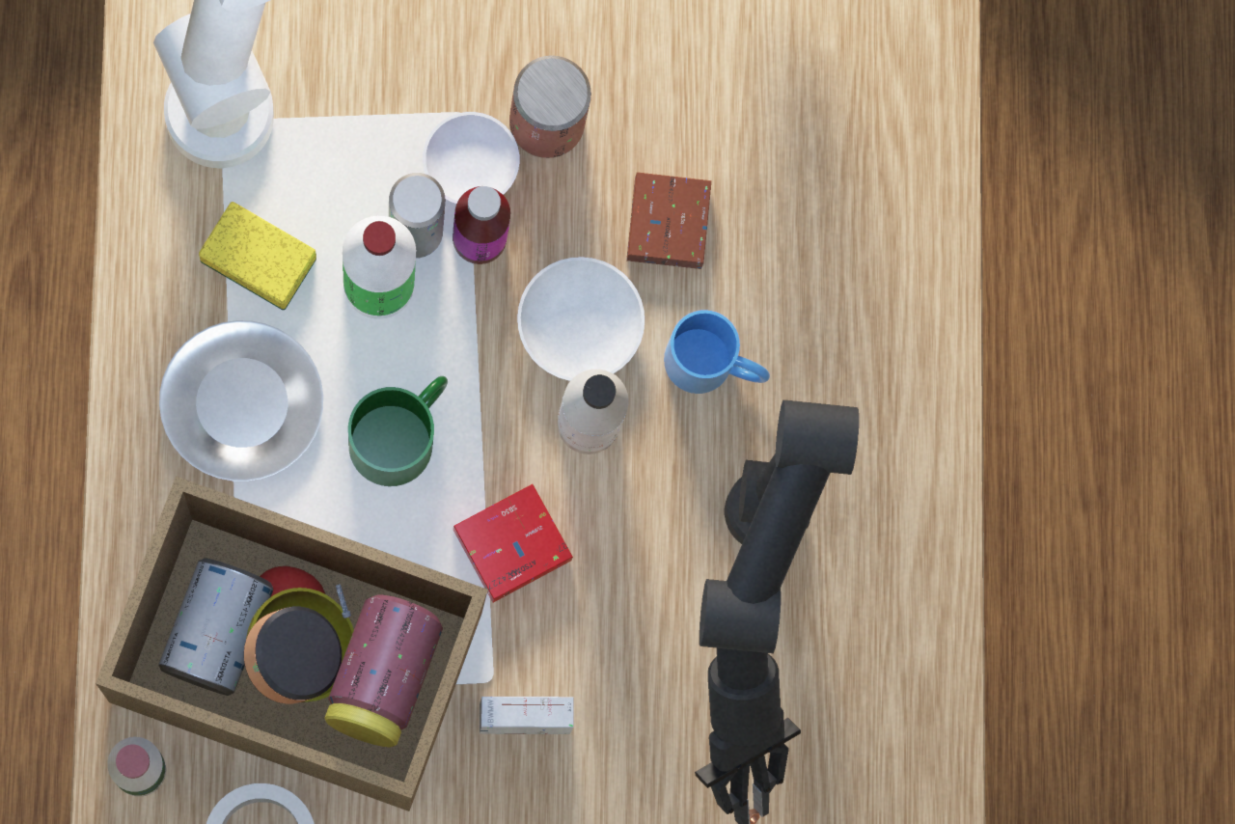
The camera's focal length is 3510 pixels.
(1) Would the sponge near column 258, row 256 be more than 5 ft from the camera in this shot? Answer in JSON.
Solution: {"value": true}
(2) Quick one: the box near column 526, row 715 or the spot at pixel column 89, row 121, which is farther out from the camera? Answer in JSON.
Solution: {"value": "spot at pixel column 89, row 121"}
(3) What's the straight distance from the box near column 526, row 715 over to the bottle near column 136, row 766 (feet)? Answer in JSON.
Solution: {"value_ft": 1.2}
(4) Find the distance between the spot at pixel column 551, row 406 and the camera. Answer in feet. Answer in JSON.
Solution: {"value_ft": 11.1}
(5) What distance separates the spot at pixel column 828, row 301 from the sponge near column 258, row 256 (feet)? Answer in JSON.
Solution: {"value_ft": 1.8}
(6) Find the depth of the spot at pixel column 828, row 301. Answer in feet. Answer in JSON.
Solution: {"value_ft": 11.2}
